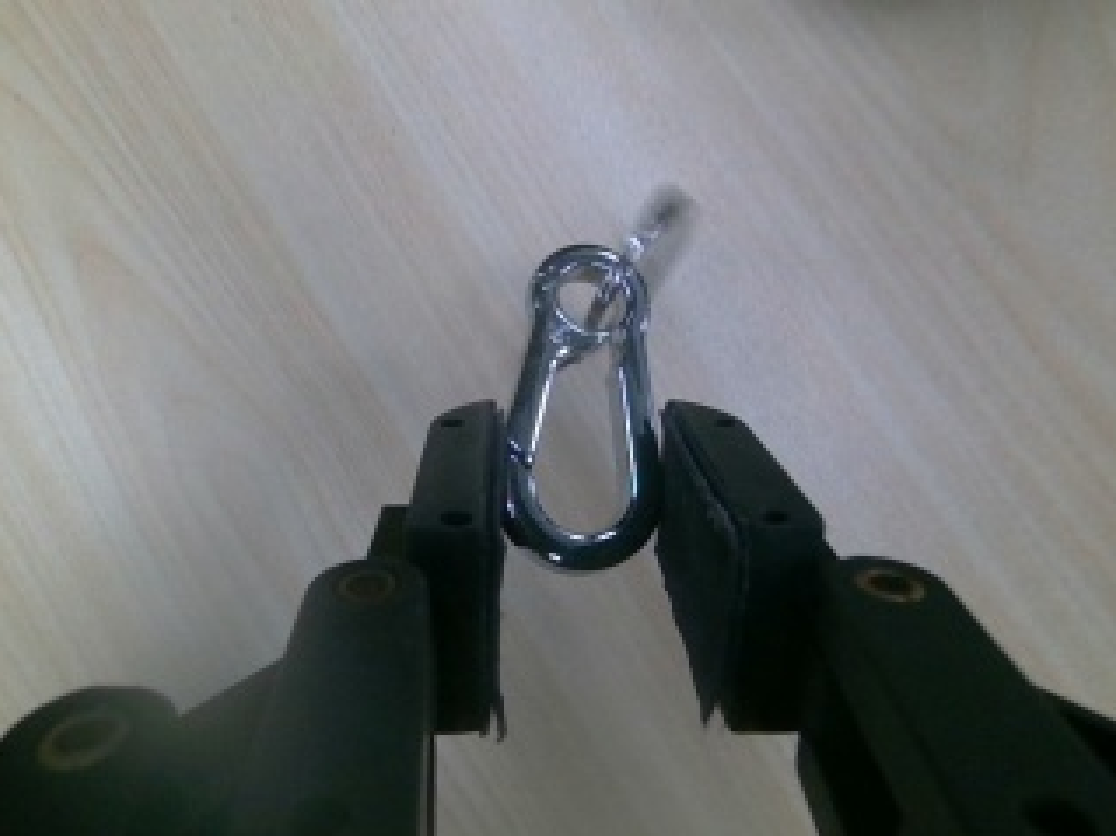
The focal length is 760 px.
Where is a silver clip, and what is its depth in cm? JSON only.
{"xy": [568, 337], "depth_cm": 11.6}
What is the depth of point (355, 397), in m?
0.153
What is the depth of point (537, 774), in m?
0.152
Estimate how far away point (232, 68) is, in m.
0.153
